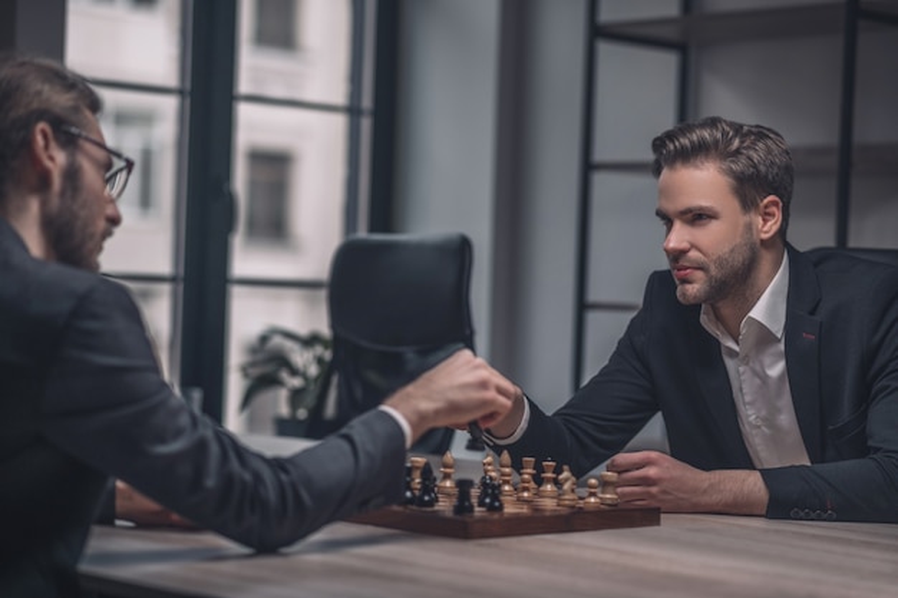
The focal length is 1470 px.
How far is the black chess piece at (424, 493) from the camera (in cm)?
207.4
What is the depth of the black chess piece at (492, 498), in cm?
205.9
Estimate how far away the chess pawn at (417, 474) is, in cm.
215.4
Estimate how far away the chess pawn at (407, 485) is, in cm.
207.8
